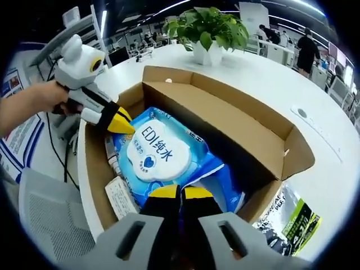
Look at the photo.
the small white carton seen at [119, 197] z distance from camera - 4 inches.
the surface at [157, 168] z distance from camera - 5 inches.
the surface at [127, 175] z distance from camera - 6 inches.
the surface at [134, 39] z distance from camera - 175 inches.
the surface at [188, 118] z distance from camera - 6 inches.
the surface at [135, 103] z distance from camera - 10 inches.
